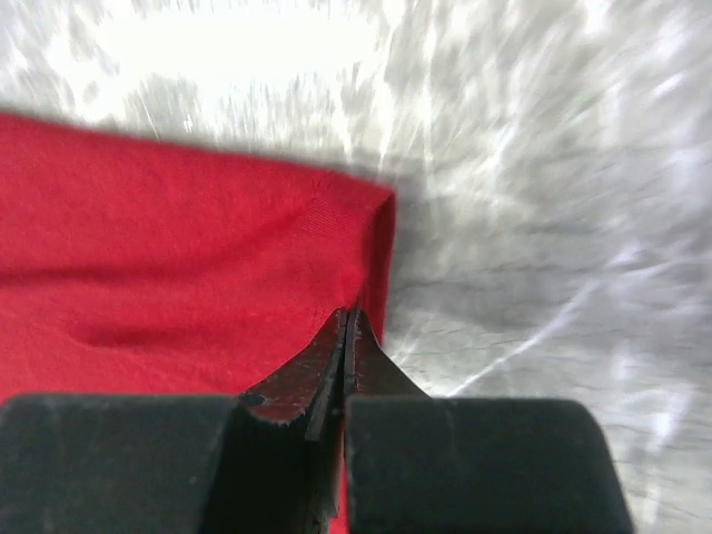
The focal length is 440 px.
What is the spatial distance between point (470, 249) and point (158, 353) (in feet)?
0.503

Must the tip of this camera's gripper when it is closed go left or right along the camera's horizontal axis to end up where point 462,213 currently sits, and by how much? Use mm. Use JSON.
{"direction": "right", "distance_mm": 36}

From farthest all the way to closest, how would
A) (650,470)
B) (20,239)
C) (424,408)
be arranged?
1. (20,239)
2. (650,470)
3. (424,408)

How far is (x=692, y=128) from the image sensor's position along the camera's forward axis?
108 mm

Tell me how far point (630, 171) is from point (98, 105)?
18.0cm

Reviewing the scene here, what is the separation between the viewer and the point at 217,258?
0.170 metres

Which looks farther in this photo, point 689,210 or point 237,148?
point 237,148

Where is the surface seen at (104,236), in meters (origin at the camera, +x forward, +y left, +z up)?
(0.183, 0.110, 0.012)

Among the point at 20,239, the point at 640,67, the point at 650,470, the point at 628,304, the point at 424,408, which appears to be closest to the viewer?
the point at 424,408

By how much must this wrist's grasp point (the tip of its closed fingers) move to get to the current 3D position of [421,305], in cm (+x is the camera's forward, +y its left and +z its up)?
(0.7, -2.5, 0.4)

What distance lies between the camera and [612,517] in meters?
0.029

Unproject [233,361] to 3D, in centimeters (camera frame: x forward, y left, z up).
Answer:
(19.3, 5.8, -4.3)

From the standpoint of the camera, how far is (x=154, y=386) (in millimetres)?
218

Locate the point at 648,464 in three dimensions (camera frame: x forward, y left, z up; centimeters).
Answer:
(15.5, -10.2, -7.2)

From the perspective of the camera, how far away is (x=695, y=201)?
115 mm

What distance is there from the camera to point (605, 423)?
0.153 meters

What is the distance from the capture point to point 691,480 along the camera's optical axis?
0.500 feet

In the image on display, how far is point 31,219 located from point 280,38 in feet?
0.479

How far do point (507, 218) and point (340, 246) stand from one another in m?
0.055

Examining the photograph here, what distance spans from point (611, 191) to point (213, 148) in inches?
5.05

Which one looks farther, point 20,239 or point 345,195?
point 20,239

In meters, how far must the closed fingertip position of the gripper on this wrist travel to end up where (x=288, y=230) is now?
0.038

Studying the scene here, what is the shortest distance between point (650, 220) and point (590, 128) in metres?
0.031

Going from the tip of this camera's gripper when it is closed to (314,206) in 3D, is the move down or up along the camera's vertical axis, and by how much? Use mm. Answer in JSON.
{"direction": "up", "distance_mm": 38}

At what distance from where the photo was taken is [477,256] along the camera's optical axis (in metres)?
0.141

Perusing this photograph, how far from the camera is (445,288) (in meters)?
0.150

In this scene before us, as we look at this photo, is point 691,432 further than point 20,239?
No
